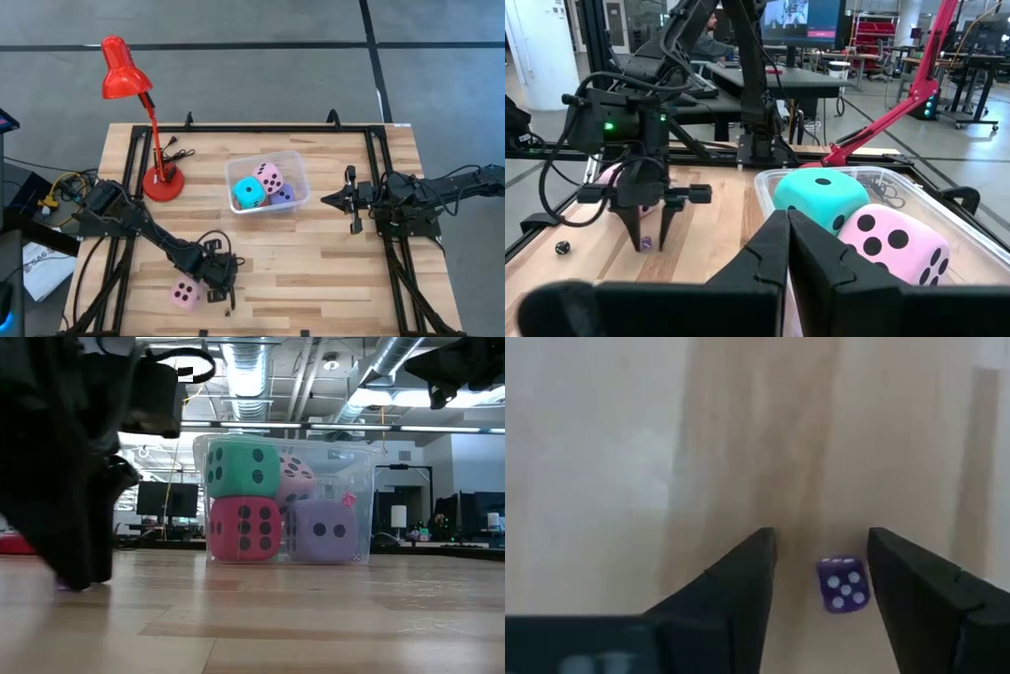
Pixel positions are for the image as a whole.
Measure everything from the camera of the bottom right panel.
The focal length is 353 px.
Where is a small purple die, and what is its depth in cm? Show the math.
Location: (843, 584)
Opposite edges: (838, 556), (849, 612)
Size in the image = √((849 − 838)² + (612 − 556)²) = 57 px
Actual size ≈ 1.6 cm
Depth = focal length × actual size ÷ size in the image = 353 × 1.6 ÷ 57 = 9.9 cm
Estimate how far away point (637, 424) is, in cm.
10.8
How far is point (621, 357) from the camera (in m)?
0.108
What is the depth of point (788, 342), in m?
0.109
